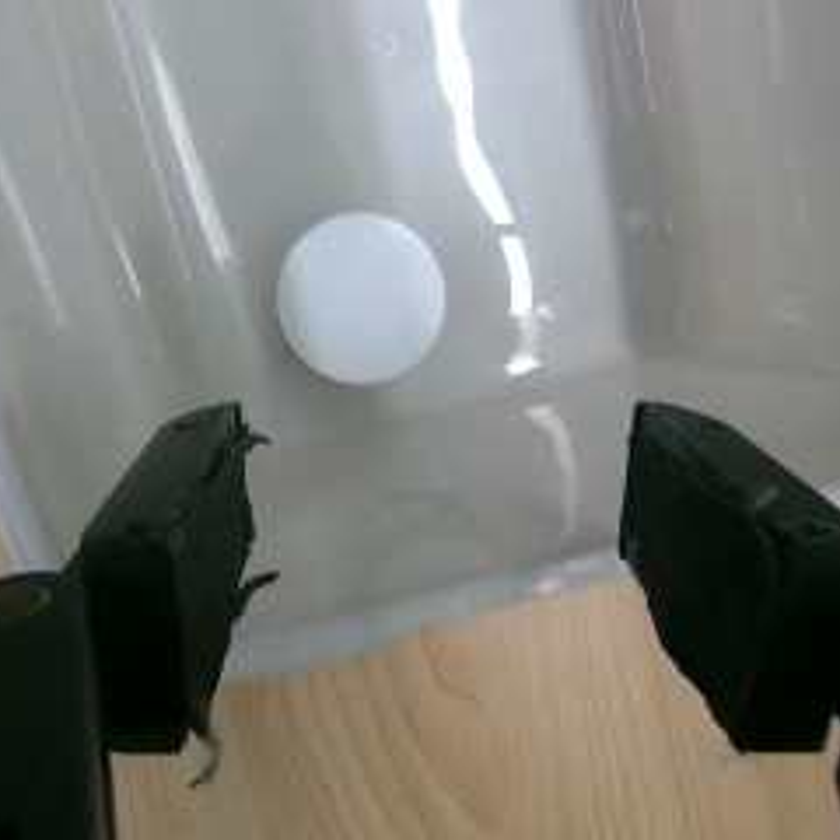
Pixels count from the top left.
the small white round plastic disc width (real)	3.9 cm
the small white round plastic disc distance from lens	18.2 cm
